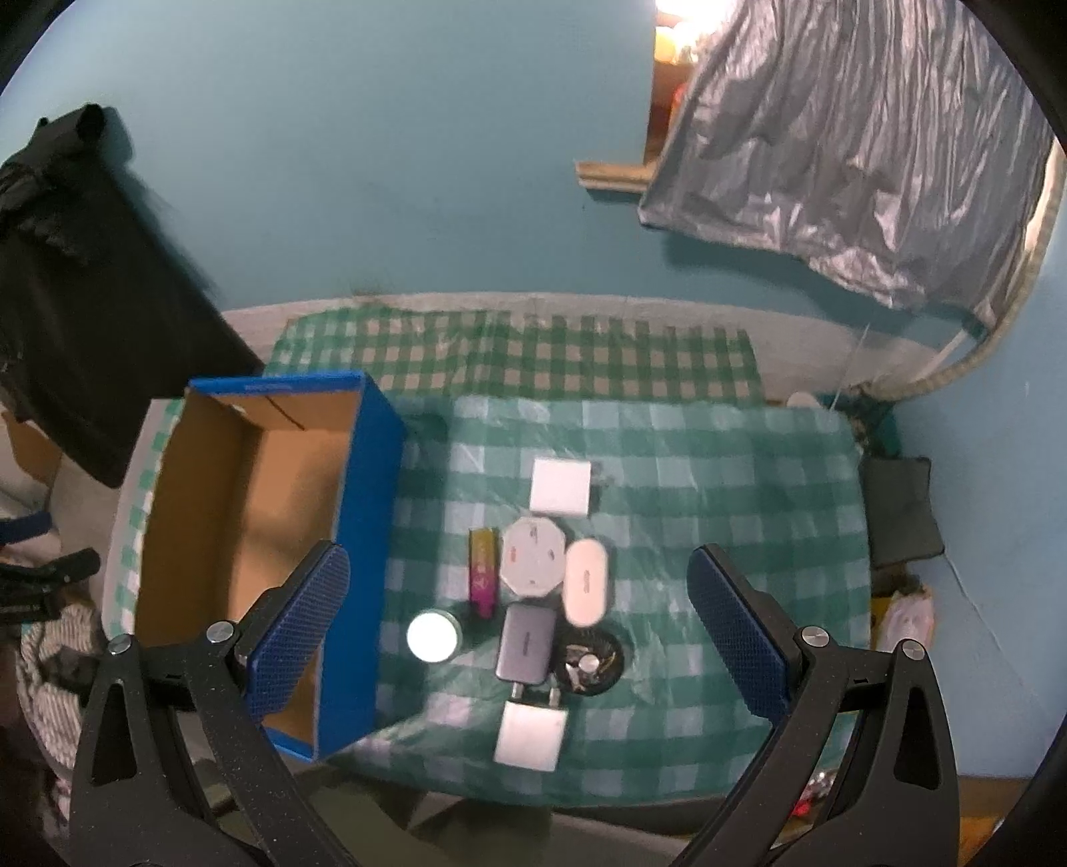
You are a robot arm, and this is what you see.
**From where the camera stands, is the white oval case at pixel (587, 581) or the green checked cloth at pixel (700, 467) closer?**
white oval case

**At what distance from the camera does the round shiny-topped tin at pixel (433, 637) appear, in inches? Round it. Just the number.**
11

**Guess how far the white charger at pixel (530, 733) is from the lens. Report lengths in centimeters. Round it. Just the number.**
26

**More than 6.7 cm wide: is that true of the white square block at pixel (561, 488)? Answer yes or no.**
No

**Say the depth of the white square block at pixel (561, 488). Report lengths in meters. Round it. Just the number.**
0.35

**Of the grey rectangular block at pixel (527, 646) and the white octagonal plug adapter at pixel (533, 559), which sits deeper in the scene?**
white octagonal plug adapter

